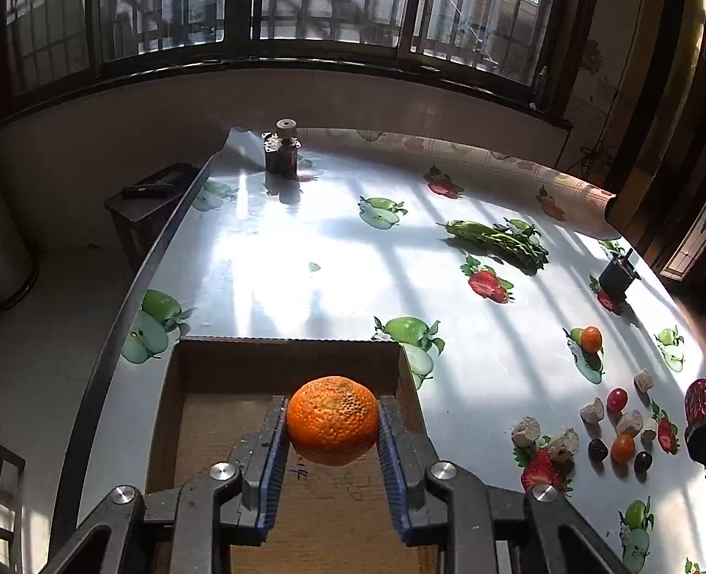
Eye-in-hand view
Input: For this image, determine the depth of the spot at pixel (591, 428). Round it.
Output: Somewhere near 29 centimetres.
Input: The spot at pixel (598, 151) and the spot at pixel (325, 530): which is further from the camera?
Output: That would be the spot at pixel (598, 151).
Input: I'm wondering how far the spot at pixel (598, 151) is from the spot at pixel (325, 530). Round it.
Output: approx 173 centimetres
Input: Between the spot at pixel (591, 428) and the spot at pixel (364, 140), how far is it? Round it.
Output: approx 59 centimetres
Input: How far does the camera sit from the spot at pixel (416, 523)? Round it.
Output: It's 6 centimetres away.
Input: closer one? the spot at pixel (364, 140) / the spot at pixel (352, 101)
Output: Should be the spot at pixel (364, 140).
